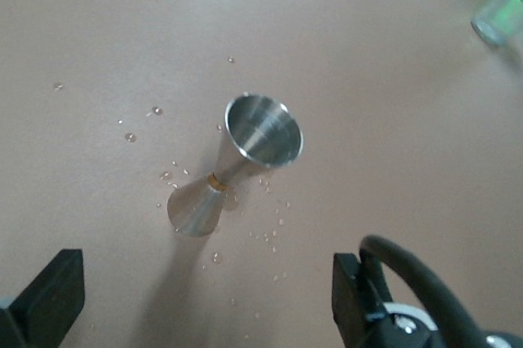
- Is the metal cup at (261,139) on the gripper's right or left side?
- Right.
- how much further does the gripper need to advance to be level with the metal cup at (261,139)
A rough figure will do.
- 10 centimeters.
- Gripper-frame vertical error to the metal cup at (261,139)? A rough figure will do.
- 4 centimeters up.
